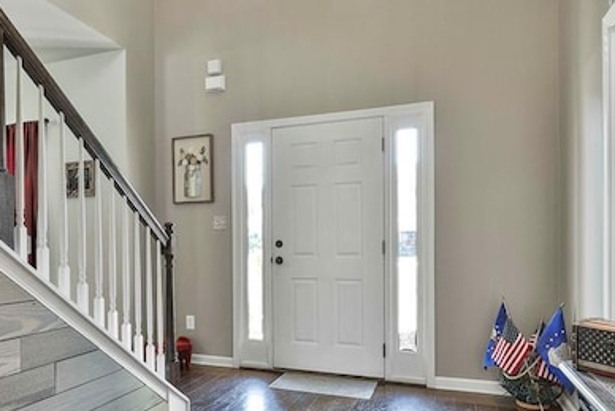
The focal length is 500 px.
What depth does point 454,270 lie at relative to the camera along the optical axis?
12.1 feet

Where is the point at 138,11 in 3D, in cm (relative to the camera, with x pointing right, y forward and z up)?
(-143, 418, 162)

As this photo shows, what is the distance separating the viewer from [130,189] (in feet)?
7.53

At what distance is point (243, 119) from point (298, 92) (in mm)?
496

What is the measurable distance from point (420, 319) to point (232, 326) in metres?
1.49

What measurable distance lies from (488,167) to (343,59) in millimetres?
1327

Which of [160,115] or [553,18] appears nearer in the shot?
[553,18]

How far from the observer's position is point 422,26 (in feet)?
12.7

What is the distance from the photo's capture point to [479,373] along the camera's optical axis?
3.59 metres

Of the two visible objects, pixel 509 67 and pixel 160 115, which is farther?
pixel 160 115

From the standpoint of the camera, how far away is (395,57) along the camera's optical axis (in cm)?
389

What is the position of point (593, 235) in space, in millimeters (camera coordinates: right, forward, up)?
(1489, 2884, -174)

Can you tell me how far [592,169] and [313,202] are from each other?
70.5 inches

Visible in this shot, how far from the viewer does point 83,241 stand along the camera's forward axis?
1.81 metres

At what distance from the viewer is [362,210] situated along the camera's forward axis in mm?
3853

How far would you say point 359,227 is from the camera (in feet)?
12.6

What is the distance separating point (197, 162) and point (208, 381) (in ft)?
5.95

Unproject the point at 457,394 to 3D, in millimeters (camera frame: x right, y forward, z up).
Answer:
(1014, 3516, -1306)

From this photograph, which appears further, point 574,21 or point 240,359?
point 240,359

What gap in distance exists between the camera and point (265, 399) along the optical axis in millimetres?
3239

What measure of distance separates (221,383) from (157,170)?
6.32 feet
